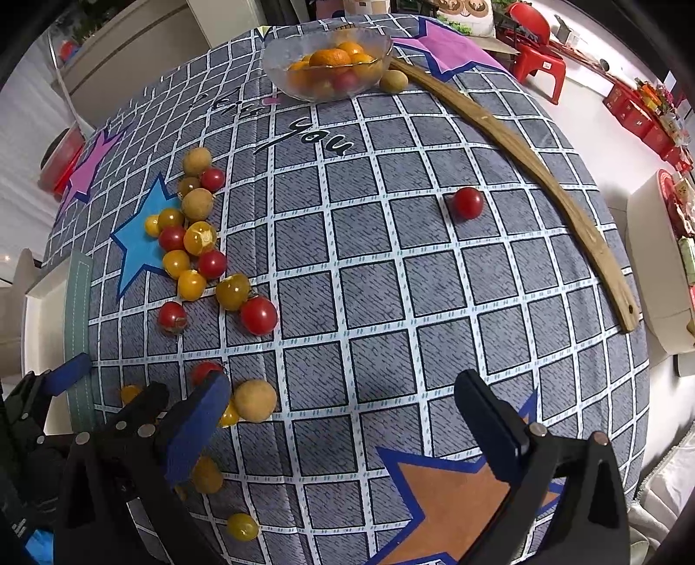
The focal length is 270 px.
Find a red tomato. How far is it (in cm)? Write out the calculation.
Location: (259, 314)
Opposite edges: (245, 302), (273, 329)
Size in pixels = √((273 − 245)² + (329 − 302)²) = 39 px
Real size ≈ 2.2 cm
Depth = focal length × real size / size in pixels = 270 × 2.2 / 39 = 15.2 cm
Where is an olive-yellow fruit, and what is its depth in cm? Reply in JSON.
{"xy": [196, 204], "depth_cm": 17.0}
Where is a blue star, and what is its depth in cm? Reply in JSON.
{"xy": [143, 254], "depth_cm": 19.0}
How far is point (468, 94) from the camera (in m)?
0.192
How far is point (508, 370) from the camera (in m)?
0.137
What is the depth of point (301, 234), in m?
0.172
